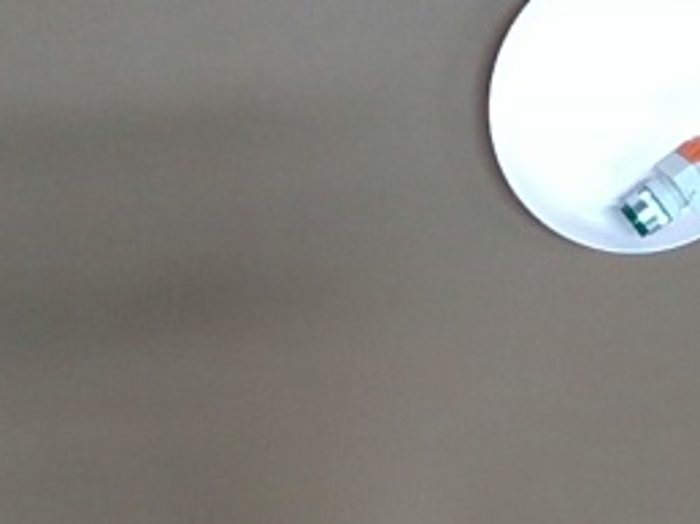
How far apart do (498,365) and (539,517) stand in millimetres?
115

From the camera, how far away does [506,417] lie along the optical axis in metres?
0.689

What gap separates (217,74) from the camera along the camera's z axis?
62.0 centimetres

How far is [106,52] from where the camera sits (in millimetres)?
615

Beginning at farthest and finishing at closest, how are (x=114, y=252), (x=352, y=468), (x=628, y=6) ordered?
1. (x=352, y=468)
2. (x=114, y=252)
3. (x=628, y=6)

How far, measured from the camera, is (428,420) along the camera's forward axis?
689 mm

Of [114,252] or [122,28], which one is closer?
[122,28]

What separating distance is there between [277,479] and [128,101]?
0.265 metres

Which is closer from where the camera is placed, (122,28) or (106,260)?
(122,28)

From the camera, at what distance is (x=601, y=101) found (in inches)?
24.61

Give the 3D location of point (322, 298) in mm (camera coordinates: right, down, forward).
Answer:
(-17, 23, 663)

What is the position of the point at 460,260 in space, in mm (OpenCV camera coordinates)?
(70, -1, 657)

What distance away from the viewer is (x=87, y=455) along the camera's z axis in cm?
69.2

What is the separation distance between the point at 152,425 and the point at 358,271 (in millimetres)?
169

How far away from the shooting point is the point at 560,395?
68.5cm

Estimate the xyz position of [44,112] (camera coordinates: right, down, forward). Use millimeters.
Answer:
(-182, -90, 625)

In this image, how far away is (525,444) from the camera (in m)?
0.695

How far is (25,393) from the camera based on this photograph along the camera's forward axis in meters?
0.679

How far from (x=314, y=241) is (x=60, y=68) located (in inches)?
7.23

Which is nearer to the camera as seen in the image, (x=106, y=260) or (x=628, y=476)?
(x=106, y=260)

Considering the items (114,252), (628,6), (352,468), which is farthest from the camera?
(352,468)

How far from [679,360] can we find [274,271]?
0.884ft

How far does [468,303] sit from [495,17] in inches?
7.06
